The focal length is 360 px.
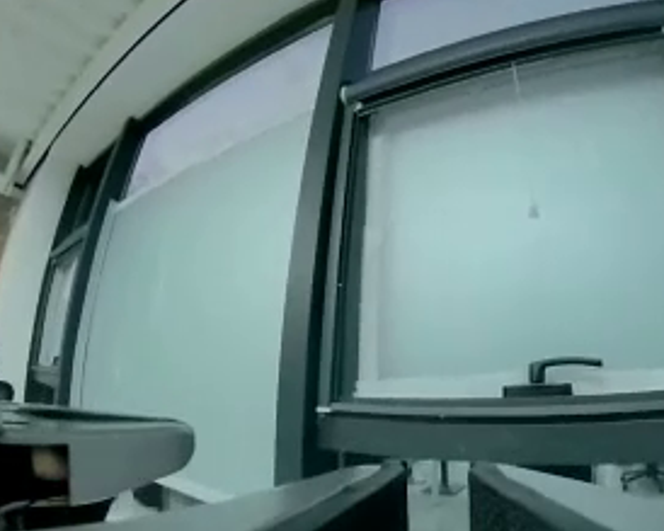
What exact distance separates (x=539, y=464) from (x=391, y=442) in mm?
263

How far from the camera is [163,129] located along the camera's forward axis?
2095mm

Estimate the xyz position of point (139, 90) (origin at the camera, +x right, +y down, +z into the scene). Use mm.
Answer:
(-1185, -1022, 2087)

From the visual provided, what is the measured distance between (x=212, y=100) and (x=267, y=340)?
4.520 ft

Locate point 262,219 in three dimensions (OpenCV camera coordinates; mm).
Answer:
(-213, -140, 1153)

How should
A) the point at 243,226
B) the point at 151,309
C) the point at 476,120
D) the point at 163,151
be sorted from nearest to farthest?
1. the point at 476,120
2. the point at 243,226
3. the point at 151,309
4. the point at 163,151

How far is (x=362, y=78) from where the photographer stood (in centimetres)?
93.4

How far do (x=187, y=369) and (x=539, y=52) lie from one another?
1331mm

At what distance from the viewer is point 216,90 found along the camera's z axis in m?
1.811

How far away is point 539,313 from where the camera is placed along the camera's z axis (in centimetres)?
58.6

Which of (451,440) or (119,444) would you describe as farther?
(451,440)

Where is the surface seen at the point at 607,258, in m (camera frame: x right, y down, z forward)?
(0.487, -0.018, 0.535)

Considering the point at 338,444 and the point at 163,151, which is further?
the point at 163,151

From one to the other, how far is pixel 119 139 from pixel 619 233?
2.612 meters

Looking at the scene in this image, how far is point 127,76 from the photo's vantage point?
6.564ft

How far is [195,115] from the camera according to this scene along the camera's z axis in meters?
1.855

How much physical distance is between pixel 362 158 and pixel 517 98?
414mm

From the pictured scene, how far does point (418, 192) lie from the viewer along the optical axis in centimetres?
83.8

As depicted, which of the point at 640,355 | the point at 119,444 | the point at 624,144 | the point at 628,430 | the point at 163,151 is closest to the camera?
the point at 119,444

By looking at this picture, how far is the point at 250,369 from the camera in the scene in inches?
38.97

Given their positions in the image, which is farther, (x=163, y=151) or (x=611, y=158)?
(x=163, y=151)

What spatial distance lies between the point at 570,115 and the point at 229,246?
1.048m

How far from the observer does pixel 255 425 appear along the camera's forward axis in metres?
0.923
